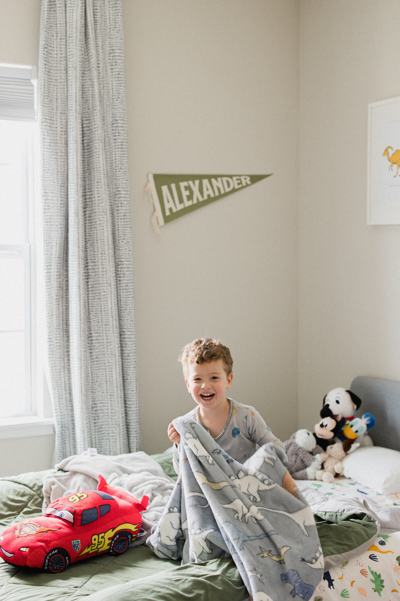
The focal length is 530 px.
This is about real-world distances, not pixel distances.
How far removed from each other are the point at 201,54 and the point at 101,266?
1333mm

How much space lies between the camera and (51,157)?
8.13ft

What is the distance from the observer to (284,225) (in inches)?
127

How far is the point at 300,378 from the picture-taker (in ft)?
10.8

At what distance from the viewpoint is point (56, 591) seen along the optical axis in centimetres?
135

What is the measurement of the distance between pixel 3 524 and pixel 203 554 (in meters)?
0.73

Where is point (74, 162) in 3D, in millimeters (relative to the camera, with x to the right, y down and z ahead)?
(-587, -644, 2473)

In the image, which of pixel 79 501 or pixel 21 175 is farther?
pixel 21 175

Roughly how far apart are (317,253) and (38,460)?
6.25 feet

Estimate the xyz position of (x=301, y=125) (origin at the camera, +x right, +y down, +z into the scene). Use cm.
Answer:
(62, -107, 324)

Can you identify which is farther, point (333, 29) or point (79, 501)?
point (333, 29)

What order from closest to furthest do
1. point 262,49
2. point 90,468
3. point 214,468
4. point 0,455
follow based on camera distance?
point 214,468 → point 90,468 → point 0,455 → point 262,49

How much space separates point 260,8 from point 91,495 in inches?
111

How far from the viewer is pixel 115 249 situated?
103 inches

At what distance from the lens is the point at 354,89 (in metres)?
2.85

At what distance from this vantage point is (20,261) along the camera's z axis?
269 cm

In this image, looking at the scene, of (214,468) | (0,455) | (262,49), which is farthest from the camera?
(262,49)

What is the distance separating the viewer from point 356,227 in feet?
9.38

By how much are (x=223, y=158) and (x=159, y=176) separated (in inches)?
17.0

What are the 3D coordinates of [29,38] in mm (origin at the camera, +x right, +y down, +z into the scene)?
(-798, -1226, 2488)

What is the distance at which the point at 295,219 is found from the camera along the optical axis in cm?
328

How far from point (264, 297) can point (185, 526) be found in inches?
73.1
